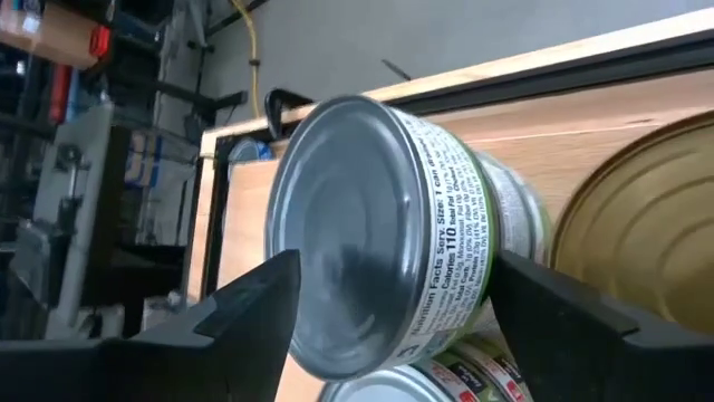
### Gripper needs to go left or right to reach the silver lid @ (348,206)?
left

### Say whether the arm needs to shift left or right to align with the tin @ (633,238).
right

